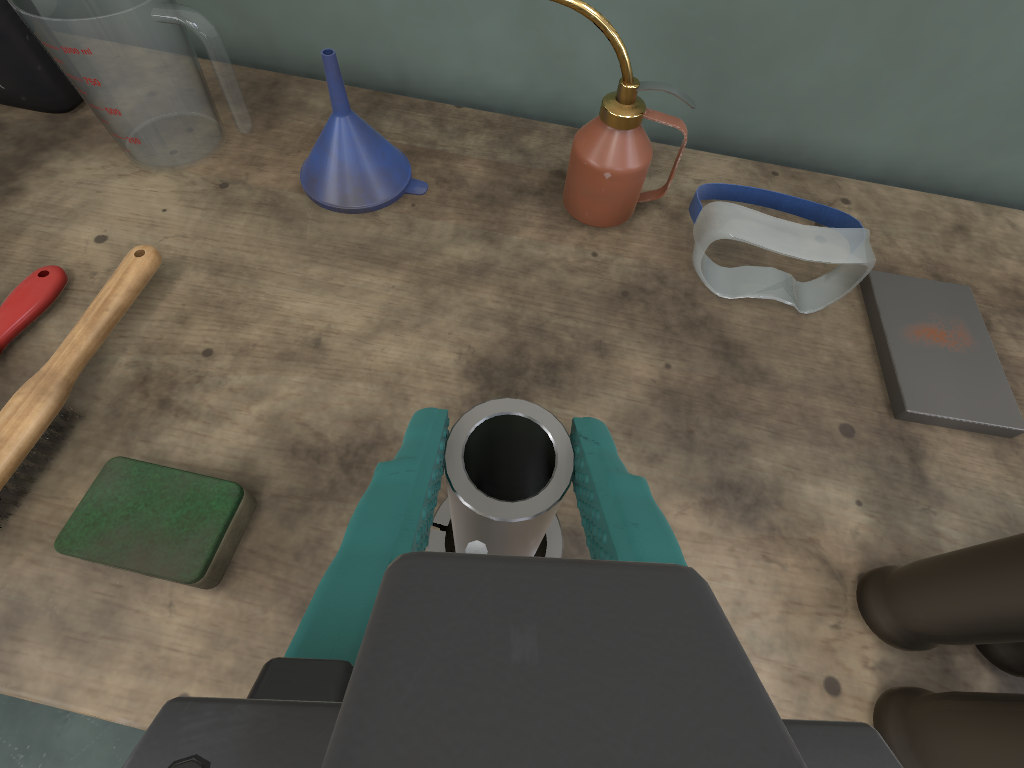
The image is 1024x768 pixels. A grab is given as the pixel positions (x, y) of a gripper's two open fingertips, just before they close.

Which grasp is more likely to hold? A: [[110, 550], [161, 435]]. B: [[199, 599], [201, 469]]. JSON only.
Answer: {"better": "B", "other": "finger_hits_object"}

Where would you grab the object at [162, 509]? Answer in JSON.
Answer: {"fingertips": [[133, 592], [203, 466]]}

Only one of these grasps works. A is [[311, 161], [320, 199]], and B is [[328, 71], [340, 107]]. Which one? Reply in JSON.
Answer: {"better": "B", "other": "slips"}

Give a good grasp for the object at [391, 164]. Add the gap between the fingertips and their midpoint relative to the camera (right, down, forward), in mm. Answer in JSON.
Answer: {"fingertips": [[319, 92], [354, 88]], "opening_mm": 31, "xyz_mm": [-159, -266, 455]}

